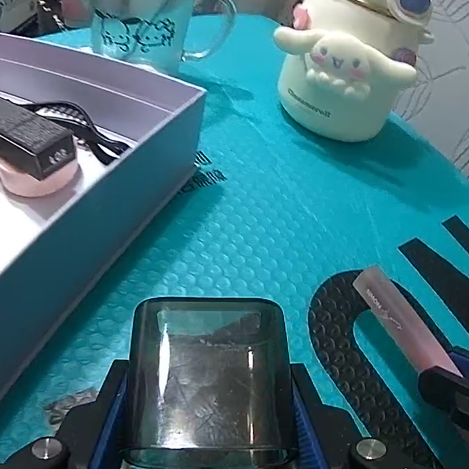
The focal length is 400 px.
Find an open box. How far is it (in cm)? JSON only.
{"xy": [48, 242], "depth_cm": 14.2}
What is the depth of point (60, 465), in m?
0.07
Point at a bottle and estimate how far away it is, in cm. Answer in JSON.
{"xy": [351, 71], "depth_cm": 23.1}
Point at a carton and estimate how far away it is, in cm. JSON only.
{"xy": [17, 127], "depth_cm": 19.1}
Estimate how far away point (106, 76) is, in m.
0.23
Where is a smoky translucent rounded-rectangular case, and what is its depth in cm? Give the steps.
Pixel: (206, 380)
Edge pixels: (128, 383), (292, 385)
Apparent size = sqrt((292 - 128)**2 + (385 - 383)**2) = 164 px
Real size ~ 4.2 cm
Distance from the camera = focal length * real size / apparent size = 400 * 4.2 / 164 = 10.2 cm
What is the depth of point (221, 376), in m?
0.10
